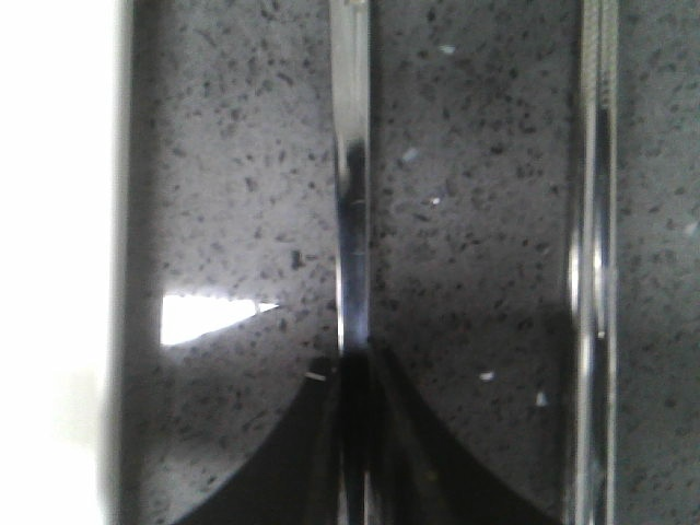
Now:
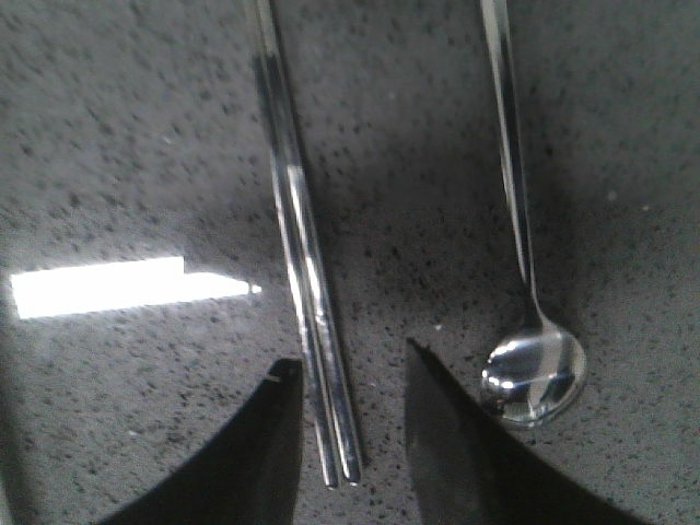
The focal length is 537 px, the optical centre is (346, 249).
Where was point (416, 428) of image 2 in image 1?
on the gripper
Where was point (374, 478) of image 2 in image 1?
out of view
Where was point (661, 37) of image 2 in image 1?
out of view
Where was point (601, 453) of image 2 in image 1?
out of view
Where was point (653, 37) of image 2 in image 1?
out of view
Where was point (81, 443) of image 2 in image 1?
out of view
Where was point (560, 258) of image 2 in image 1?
out of view
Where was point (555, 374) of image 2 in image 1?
out of view
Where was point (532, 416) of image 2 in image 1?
out of view
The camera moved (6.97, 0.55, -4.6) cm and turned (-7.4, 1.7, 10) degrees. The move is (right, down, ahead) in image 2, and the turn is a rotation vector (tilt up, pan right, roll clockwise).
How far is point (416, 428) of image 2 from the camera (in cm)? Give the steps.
In image 1: it moves with the camera, so can't triangulate
Depth: about 10.6 cm
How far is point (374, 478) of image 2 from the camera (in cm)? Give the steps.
In image 1: out of view, so can't triangulate
Depth: about 19.4 cm
